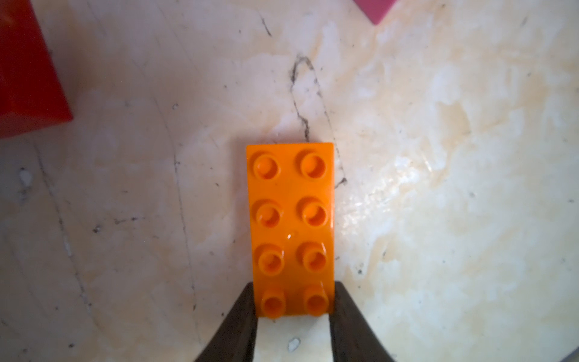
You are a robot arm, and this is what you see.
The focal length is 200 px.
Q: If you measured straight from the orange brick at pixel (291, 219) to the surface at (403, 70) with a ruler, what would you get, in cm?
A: 7.6
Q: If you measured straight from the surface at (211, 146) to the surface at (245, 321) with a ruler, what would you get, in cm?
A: 6.6
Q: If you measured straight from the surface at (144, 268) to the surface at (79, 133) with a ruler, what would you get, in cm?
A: 6.2
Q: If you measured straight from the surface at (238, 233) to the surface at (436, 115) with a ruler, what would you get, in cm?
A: 10.3
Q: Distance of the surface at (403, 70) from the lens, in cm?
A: 8.8
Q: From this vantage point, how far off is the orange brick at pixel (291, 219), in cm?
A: 7.8
